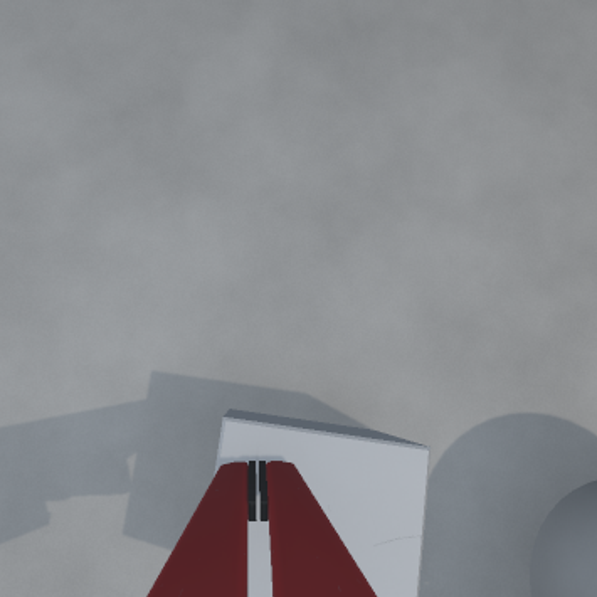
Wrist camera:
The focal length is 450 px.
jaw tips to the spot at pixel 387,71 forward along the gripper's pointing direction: 0.119 m.
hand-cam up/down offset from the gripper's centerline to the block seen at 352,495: 0.008 m down.
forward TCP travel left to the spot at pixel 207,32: 0.125 m.
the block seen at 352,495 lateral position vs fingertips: 0.025 m right.
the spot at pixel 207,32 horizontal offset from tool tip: 0.021 m left.
